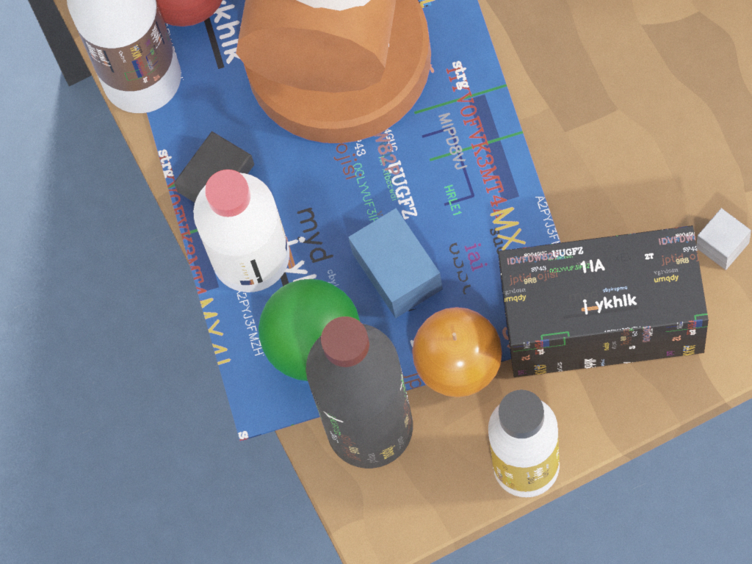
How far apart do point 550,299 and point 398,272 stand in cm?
12.1

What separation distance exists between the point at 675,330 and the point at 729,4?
28.9cm

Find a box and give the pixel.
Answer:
(604, 301)

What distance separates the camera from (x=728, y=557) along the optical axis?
246.6 cm

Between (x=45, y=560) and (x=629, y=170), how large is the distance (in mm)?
901

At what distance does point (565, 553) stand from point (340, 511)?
71.9 cm

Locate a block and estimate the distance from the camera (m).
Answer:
(396, 263), 1.819 m

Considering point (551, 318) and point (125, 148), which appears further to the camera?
point (125, 148)

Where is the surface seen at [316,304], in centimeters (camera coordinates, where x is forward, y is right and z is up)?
(177.5, -4.1, -1.6)

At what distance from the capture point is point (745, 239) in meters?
1.820

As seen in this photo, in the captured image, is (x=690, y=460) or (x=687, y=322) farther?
(x=690, y=460)

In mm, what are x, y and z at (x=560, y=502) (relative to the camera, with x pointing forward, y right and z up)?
(2497, 181, -216)

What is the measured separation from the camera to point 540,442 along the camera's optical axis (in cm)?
169.8

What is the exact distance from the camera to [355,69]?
1785 millimetres

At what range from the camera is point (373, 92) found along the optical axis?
1866 millimetres

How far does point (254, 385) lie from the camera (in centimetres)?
183.4

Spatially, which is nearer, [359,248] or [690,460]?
[359,248]

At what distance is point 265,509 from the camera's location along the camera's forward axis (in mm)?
2519

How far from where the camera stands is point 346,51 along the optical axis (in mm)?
1759
